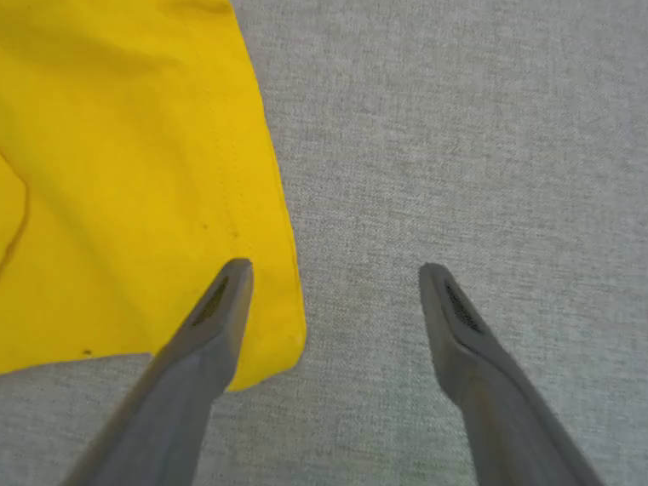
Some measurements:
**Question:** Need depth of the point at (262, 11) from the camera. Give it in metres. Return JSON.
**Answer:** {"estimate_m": 0.151}

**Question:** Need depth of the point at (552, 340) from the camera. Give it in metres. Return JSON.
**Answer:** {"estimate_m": 0.126}

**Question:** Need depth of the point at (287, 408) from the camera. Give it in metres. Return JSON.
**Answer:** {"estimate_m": 0.120}

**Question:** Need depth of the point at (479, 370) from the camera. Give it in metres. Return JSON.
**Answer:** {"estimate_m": 0.077}

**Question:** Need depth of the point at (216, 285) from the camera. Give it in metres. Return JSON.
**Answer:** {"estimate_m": 0.091}

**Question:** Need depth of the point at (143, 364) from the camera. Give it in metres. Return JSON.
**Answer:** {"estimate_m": 0.122}

